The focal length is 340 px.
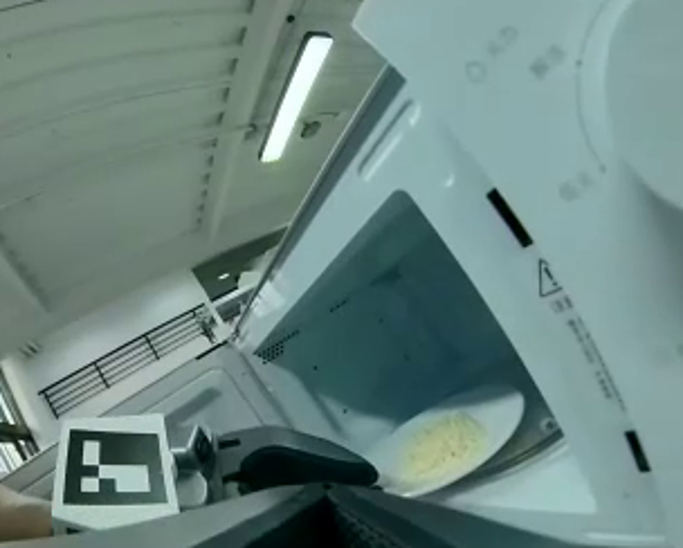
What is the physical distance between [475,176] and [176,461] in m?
0.202

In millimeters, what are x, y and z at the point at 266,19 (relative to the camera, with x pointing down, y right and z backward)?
(-1596, -438, -1870)

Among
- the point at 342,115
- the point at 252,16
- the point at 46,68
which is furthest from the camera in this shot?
the point at 342,115

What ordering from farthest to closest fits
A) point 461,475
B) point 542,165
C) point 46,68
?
point 46,68
point 461,475
point 542,165

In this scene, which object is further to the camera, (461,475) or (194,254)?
(194,254)

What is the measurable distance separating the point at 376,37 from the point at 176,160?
304.8 cm

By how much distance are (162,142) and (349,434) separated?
271.8 centimetres

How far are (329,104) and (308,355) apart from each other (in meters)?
3.423

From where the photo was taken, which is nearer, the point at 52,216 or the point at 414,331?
the point at 414,331

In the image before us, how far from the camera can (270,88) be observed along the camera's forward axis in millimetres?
2609

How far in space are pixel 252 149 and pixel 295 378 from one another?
305.4 cm

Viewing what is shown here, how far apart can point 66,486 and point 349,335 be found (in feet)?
1.152

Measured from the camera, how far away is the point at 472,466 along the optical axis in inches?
7.79

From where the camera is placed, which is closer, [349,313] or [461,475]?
[461,475]

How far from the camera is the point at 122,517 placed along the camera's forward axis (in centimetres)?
10.9

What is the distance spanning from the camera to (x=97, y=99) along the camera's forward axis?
5.583ft

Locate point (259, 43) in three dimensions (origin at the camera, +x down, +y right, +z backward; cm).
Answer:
(-151.3, -50.7, -200.7)

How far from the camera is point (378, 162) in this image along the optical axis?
0.141 m

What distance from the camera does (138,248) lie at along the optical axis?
328.4 cm

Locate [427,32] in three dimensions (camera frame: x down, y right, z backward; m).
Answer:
(-0.059, 0.021, -0.074)

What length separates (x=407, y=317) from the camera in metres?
0.485

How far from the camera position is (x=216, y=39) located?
1.919 metres

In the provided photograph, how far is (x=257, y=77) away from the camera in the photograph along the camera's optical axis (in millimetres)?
2216
